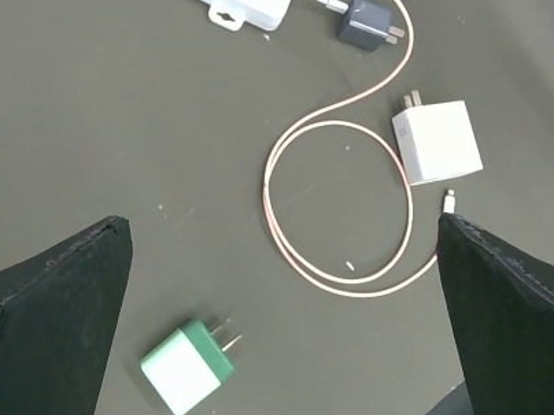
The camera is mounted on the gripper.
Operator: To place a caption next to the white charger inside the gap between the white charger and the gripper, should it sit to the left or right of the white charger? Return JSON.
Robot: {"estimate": "left"}
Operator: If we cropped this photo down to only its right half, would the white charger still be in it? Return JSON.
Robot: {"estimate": "yes"}
